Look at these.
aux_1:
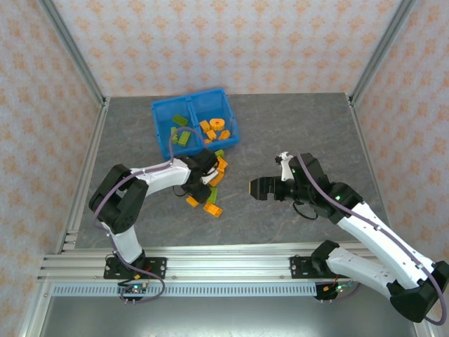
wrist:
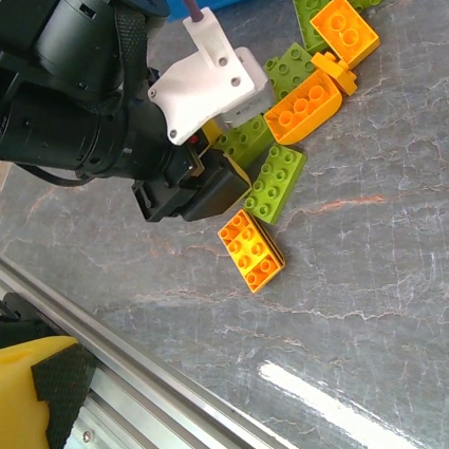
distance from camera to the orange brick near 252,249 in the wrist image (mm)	330
